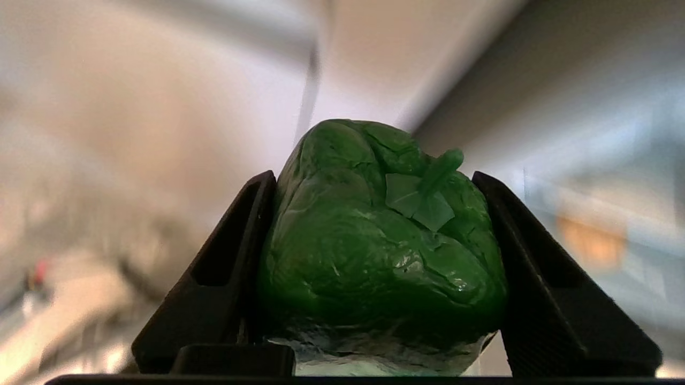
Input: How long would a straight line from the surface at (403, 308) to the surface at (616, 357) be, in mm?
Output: about 38mm
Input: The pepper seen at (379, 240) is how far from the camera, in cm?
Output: about 7.1cm
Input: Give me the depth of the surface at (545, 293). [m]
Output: about 0.072m
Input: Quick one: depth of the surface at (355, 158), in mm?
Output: about 86mm
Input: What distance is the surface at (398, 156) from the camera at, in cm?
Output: about 9.1cm
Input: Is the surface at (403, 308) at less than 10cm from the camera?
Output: yes
